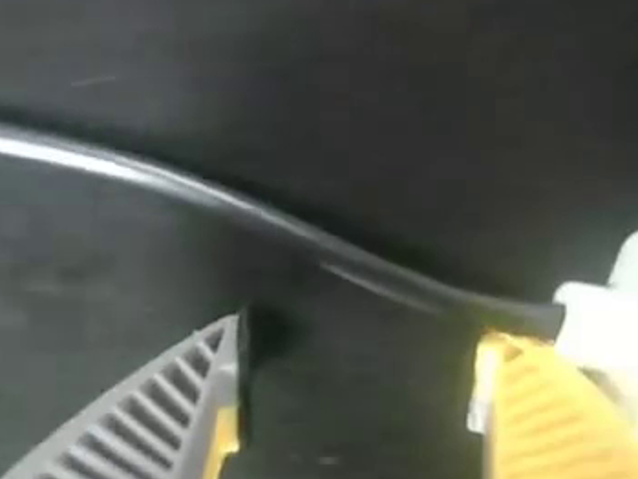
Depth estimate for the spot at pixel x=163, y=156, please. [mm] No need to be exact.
116
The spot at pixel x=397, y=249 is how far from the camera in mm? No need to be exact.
121
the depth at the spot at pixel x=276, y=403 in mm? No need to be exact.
130
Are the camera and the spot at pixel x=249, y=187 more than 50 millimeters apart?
yes
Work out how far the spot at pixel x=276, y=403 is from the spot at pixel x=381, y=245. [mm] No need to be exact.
31
